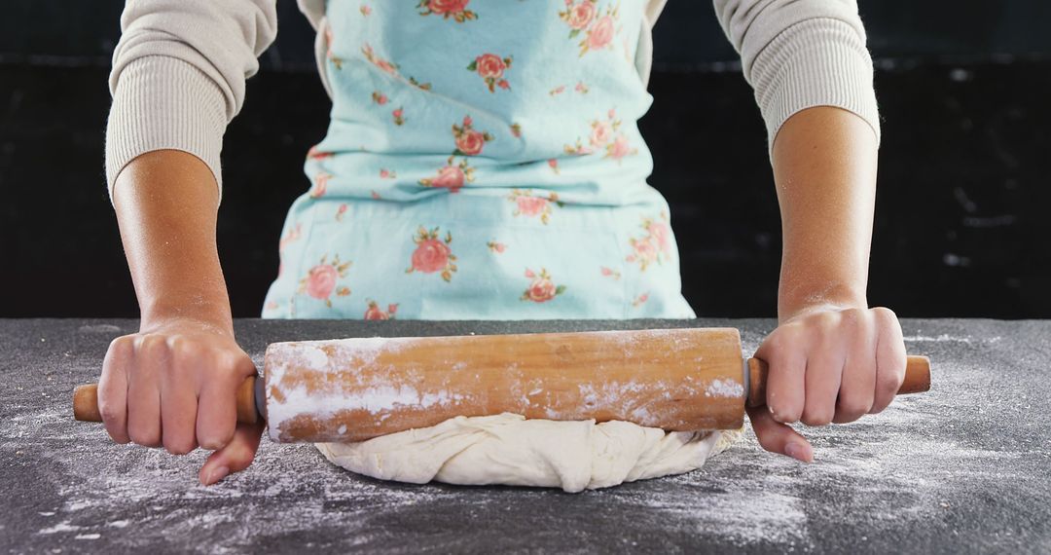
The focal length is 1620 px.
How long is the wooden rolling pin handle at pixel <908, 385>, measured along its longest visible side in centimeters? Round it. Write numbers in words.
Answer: ten centimetres
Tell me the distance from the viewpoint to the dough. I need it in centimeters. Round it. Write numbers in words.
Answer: eighty-three centimetres
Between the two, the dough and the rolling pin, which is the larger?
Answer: the rolling pin
